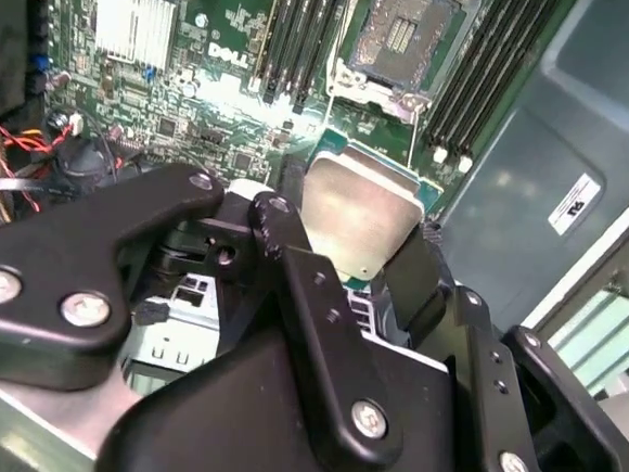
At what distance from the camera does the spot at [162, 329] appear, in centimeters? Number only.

31.6

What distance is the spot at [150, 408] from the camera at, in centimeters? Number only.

5.8

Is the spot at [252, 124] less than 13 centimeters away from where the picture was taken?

no

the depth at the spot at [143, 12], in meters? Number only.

0.260

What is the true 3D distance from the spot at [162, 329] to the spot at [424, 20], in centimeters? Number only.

27.6

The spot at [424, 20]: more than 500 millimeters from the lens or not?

no

